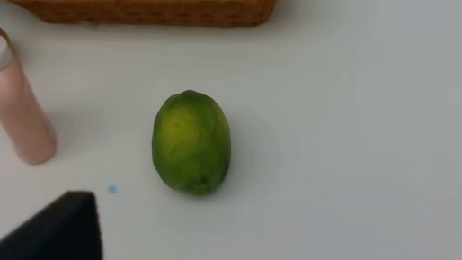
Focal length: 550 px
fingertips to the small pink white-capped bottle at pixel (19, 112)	33.0 cm.
